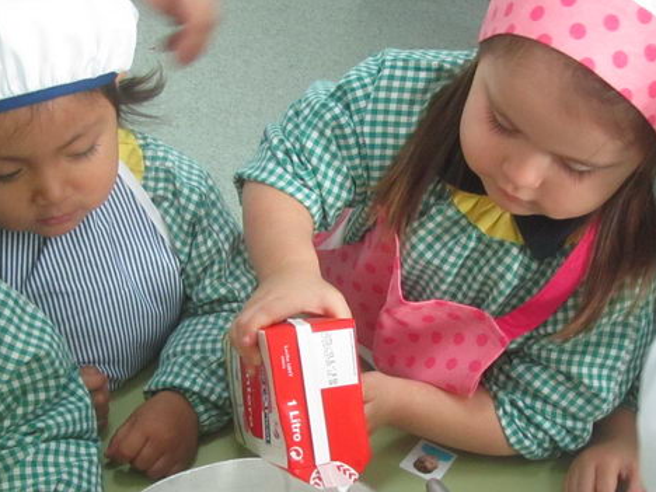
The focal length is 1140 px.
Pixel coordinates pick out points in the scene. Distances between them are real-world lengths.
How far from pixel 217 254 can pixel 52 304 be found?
0.50ft

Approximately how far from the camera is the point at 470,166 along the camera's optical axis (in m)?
0.84

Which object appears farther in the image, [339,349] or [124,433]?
[124,433]

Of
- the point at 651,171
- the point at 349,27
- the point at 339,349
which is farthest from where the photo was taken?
the point at 349,27

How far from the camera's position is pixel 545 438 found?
844 millimetres

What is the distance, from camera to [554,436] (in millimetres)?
844

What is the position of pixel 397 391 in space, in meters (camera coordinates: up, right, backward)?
(-0.11, 0.05, -0.84)

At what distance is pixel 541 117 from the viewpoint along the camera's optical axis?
2.44 feet

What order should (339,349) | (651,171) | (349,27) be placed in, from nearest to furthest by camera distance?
(339,349) → (651,171) → (349,27)

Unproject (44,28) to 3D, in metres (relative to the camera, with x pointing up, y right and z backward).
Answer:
(0.14, -0.19, -0.78)

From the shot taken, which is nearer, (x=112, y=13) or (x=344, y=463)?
(x=344, y=463)

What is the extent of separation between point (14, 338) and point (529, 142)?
39 centimetres

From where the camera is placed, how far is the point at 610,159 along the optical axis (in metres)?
0.76

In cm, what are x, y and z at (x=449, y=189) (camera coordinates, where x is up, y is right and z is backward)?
(4, 9, -88)

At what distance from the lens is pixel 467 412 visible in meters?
0.85

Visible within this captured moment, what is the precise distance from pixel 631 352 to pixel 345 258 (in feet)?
0.83

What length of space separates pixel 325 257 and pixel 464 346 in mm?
174

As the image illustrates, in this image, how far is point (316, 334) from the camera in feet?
2.12

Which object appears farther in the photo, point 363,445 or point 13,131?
point 13,131

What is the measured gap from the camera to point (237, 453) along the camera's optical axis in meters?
0.87

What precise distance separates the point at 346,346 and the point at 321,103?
32 cm

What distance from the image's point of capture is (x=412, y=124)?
0.90 m

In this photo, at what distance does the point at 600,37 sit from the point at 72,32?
1.15ft
